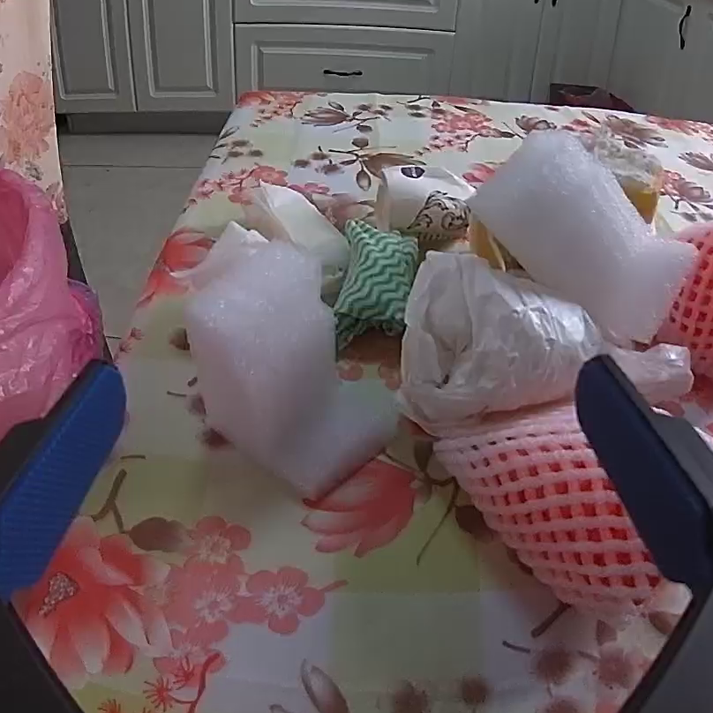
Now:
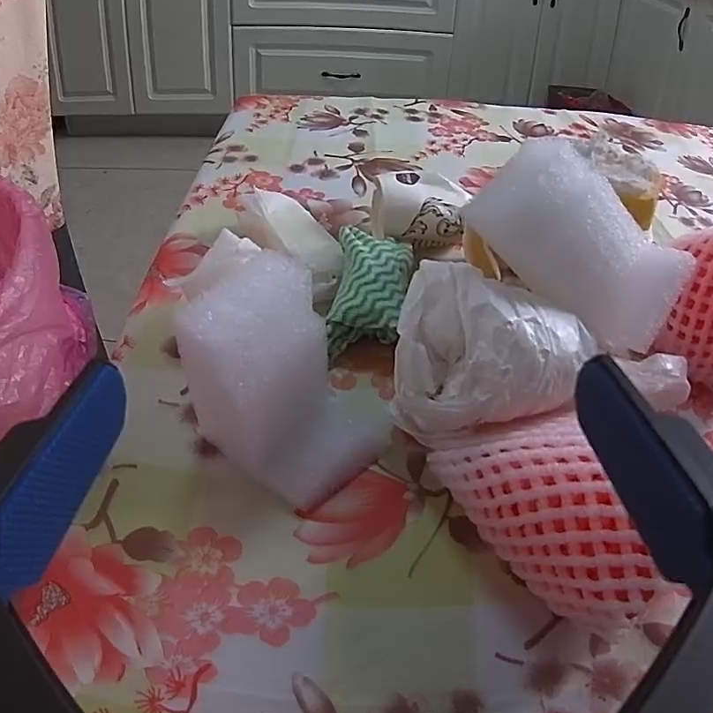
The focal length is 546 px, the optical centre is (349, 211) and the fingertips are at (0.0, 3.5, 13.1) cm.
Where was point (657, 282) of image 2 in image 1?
[660, 273]
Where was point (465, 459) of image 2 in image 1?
[472, 447]
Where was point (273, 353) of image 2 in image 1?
[283, 341]
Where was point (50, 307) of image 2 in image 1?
[60, 298]
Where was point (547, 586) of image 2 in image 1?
[554, 573]
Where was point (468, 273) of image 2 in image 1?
[474, 264]
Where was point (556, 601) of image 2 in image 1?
[563, 588]
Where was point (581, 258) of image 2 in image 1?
[586, 248]
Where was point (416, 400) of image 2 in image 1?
[424, 388]
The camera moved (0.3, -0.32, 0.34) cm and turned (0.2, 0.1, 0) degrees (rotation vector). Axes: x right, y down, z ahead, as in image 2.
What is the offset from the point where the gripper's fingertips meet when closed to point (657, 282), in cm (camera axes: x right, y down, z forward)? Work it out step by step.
Same point in image 1: (660, 273)
Lens distortion: too large to triangulate
Depth ≈ 21.6 cm
Right of the camera ≈ 13.9 cm
Down from the camera ≈ 3.2 cm
From the fingertips = (right, down, depth) - fingertips = (13.9, 3.2, 21.6) - (0.0, 3.5, 13.1) = (13.9, -0.3, 8.5) cm
Would the fingertips close on that exact spot? no
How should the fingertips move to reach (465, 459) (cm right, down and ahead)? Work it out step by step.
Same point in image 1: (472, 447)
Lens distortion: too large to triangulate
Depth ≈ 19.4 cm
Right of the camera ≈ 4.5 cm
Down from the camera ≈ 9.7 cm
From the fingertips = (right, down, depth) - fingertips = (4.5, 9.7, 19.4) - (0.0, 3.5, 13.1) = (4.5, 6.2, 6.3) cm
Would the fingertips close on that exact spot? no
